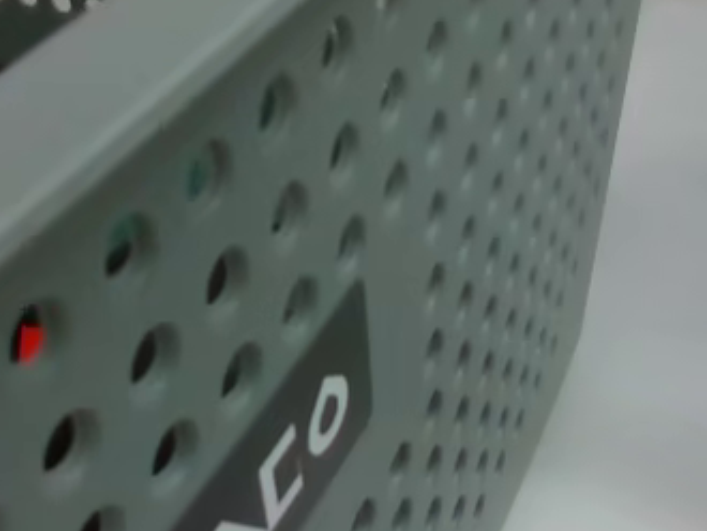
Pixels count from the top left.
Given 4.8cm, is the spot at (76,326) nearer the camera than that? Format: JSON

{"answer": false}

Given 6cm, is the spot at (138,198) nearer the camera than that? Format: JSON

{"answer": false}

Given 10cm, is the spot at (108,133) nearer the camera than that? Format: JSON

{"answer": true}

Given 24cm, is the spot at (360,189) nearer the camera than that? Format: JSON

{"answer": true}

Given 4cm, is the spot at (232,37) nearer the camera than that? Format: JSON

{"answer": false}

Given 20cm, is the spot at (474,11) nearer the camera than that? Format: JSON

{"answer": true}

